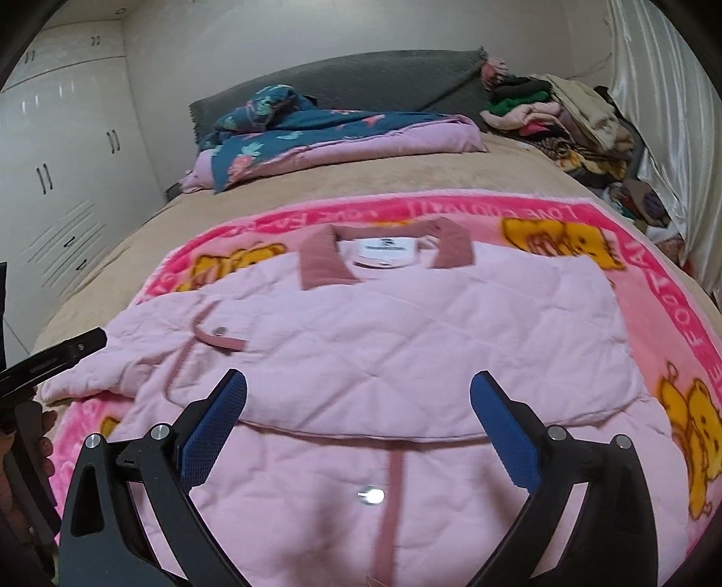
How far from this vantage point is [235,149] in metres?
1.09

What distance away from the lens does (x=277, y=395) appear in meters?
0.19

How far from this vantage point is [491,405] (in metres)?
0.09

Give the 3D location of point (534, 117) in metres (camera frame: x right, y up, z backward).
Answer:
(0.909, 0.925, -1.027)

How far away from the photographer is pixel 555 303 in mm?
217

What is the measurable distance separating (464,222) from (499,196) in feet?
0.64

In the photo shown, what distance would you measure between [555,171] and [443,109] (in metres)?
1.07

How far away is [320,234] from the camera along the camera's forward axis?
0.40 meters

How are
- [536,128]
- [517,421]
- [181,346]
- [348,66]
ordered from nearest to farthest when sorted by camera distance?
1. [517,421]
2. [181,346]
3. [536,128]
4. [348,66]

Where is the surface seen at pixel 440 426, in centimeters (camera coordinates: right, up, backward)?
(5.0, -8.3, -15.5)

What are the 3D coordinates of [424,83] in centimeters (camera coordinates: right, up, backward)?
(41.1, 136.4, -138.9)

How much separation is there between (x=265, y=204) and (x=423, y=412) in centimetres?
78.4

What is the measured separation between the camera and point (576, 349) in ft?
0.58

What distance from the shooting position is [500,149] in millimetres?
980

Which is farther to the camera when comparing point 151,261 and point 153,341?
point 151,261

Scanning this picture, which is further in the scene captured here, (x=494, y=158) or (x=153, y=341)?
(x=494, y=158)

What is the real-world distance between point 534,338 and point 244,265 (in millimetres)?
445

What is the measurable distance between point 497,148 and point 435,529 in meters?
1.31

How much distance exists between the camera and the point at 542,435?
0.203 ft

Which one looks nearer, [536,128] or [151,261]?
[151,261]

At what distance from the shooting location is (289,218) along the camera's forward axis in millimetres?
563

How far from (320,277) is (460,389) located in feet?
0.71

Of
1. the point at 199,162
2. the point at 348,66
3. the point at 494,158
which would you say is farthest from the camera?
the point at 348,66
